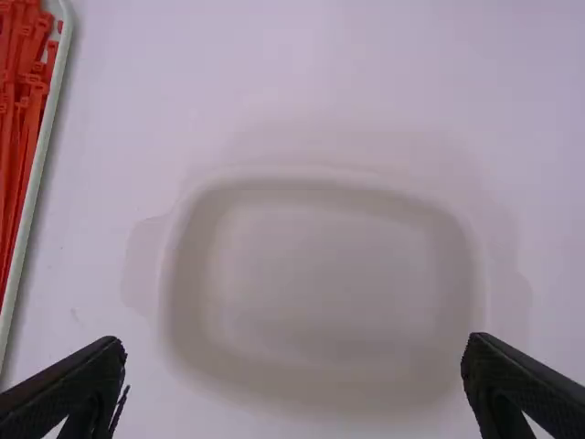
From where this photo was taken, how far away is the white dish seen at (320, 275)? A rough figure will do. It may not be in the frame, in which case answer null.
Answer: around 247 mm
